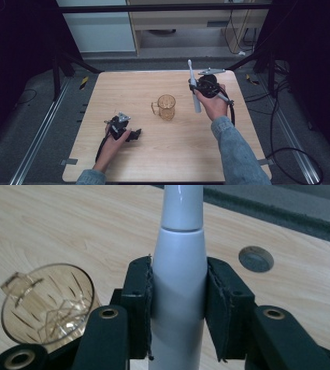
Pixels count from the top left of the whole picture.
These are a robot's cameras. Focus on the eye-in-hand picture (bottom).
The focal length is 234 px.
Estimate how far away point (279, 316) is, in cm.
6.9
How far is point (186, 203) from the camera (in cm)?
8.2
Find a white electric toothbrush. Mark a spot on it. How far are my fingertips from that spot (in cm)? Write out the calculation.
Where the fingertips would meet: at (175, 279), depth ~ 11.2 cm
White electric toothbrush: at (178, 255), depth ~ 8.5 cm
Forward = object depth - fingertip depth = 8.5 - 11.2 = -2.7 cm
Right of the fingertips ~ -0.1 cm
Down from the fingertips ~ -1.1 cm
Straight-line distance = sqrt(forward**2 + right**2 + down**2) = sqrt((-2.7)**2 + (-0.1)**2 + (-1.1)**2) = 2.9 cm
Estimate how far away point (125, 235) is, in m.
0.372
